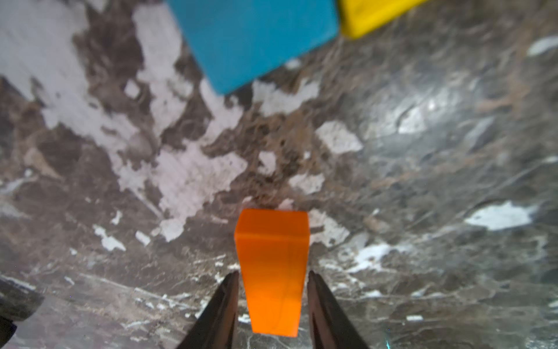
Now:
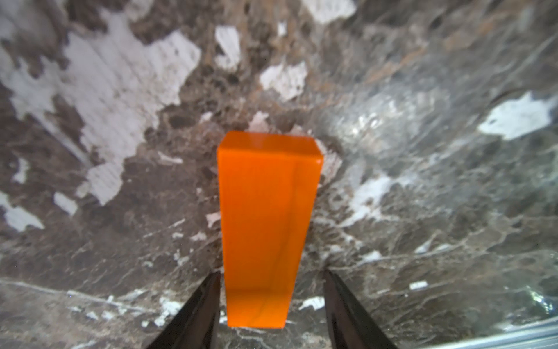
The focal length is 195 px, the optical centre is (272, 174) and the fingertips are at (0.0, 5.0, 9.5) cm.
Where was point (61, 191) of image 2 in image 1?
[141, 231]
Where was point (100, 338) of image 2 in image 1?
[153, 319]
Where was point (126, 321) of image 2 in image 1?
[174, 312]
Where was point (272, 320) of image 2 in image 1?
[286, 330]
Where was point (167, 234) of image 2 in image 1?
[211, 263]
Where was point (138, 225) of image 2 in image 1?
[191, 255]
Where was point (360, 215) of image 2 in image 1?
[363, 266]
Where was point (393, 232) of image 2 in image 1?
[392, 280]
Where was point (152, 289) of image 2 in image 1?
[196, 294]
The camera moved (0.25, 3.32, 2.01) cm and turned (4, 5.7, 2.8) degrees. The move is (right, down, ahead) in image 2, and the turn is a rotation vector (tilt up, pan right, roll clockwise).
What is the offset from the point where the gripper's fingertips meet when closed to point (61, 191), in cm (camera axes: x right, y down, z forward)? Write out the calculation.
Match in image 1: (141, 231)
Lens distortion: small
Without the rotation = (141, 231) rotated by (-4, -5.7, -2.8) degrees = (110, 259)
Parallax in y = 259 - 191 = 68 px
Pixels from centre = 259 - 174 = 85 px
Depth = (focal length * move down - pixels from centre * move ahead) / parallax = (195 * 3.32 - 85 * 2.01) / 68 = (647.4 - 170.85) / 68 = 476.55 / 68 = 7.0 cm
Right of the camera = (x - centre x) * depth / focal length = (61 - 272) * 7.0 / 195 = -7.6 cm
Down from the camera = (y - centre y) * depth / focal length = (191 - 174) * 7.0 / 195 = 0.6 cm
Offset = (right, down, depth) - fingertips = (-7.6, 0.6, 7.0) - (0.0, 5.0, 9.5) = (-7.6, -4.4, -2.5) cm
If I closed now, would that point be between the fingertips? no
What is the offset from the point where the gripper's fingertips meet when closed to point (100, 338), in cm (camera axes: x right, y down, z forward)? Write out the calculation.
Match in image 1: (153, 319)
Lens distortion: small
Without the rotation = (153, 319) rotated by (-4, -5.7, -2.8) degrees = (125, 360)
Parallax in x = 125 - 100 = 25 px
Pixels from centre = 125 - 272 = -147 px
Depth = (focal length * move right - pixels from centre * move ahead) / parallax = (195 * 0.25 - (-147) * 2.01) / 25 = (48.75 - (-295.47)) / 25 = 344.22 / 25 = 13.8 cm
Right of the camera: about -12.2 cm
Down from the camera: about 10.9 cm
Offset = (right, down, depth) - fingertips = (-12.2, 10.9, 13.8) - (0.0, 5.0, 9.5) = (-12.2, 5.9, 4.3) cm
If I closed now, would that point be between the fingertips? no
